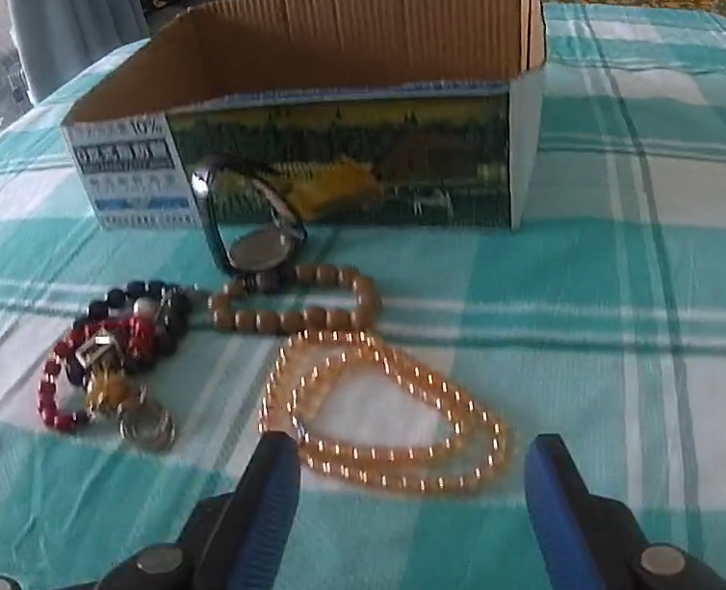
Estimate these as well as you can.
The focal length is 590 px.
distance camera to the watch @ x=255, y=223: 13.7 inches
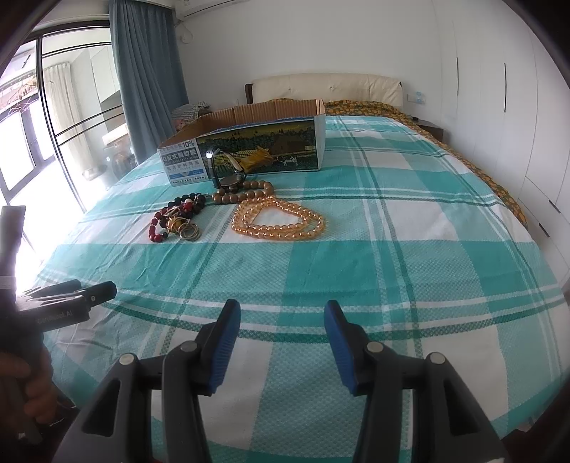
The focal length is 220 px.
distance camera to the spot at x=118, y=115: 55.0 inches
